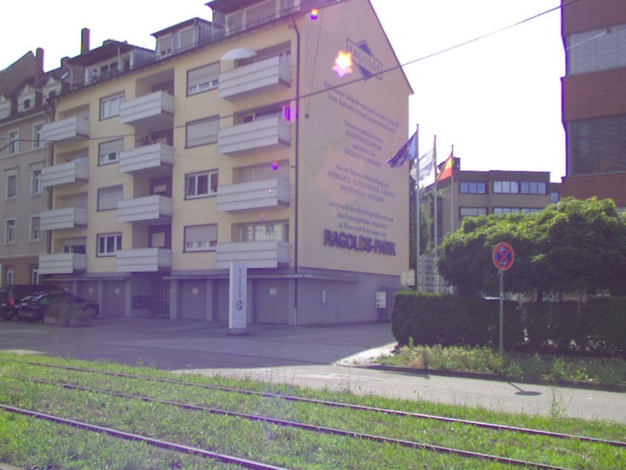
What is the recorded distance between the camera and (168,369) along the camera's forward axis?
1291 cm

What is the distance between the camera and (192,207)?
3202 centimetres

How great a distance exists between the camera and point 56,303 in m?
28.9

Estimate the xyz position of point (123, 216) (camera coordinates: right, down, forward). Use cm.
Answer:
(-1084, -104, 3337)

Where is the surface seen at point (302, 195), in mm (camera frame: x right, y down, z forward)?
(-553, -1796, 28271)

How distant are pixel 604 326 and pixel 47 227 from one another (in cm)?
3259

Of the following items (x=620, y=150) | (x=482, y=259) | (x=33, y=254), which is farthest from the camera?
(x=33, y=254)

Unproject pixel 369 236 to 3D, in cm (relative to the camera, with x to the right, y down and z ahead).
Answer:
(303, 11, 3383)

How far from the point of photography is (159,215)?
31980mm

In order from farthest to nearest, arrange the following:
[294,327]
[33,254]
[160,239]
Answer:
[33,254] > [160,239] > [294,327]

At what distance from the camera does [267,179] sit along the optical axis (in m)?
30.3

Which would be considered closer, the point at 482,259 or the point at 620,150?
the point at 482,259

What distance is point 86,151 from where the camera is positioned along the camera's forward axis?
37.9 metres

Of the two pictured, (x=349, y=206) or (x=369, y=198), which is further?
(x=369, y=198)

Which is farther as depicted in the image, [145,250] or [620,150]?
[145,250]

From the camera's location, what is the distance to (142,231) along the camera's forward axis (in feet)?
116

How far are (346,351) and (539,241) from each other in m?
6.09

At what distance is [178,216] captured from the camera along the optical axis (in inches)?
1280

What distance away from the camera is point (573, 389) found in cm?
1208

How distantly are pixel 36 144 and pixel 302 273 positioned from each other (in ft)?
80.4

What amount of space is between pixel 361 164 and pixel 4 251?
2686 centimetres

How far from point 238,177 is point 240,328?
33.3ft

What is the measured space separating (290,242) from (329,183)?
3871 millimetres
